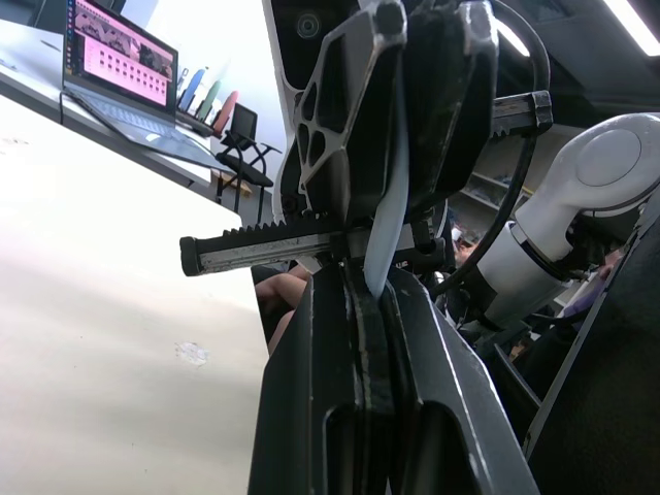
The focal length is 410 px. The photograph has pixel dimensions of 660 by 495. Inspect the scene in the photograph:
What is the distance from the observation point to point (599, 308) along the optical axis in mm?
213

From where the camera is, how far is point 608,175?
248 mm

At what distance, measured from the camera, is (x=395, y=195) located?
0.072 m

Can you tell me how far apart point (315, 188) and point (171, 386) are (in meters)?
0.208

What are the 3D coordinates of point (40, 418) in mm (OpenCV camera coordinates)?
(-132, 79, 185)

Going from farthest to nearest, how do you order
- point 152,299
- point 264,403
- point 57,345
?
point 152,299 → point 57,345 → point 264,403

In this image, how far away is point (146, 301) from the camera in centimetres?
31.7

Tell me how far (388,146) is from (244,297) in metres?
0.380

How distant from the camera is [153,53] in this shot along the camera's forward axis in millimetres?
1068

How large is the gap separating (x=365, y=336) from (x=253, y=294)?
39.5cm

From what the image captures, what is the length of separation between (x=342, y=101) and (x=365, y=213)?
0.076ft

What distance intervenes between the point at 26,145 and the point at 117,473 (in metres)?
0.415

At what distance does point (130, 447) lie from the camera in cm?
19.8

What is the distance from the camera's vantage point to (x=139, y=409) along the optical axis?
0.727 feet

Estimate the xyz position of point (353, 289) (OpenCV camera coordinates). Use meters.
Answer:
(0.005, 0.007, 0.072)

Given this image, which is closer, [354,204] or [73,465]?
[354,204]

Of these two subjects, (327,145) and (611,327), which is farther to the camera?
(611,327)

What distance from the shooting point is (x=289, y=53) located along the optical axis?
141 mm

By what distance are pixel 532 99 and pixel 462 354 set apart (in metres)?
0.078

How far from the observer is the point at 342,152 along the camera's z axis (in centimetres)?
7.0

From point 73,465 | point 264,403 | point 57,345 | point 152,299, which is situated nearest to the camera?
point 264,403

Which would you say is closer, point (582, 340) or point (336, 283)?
point (336, 283)

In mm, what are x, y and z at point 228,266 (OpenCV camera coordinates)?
(-24, 5, 101)
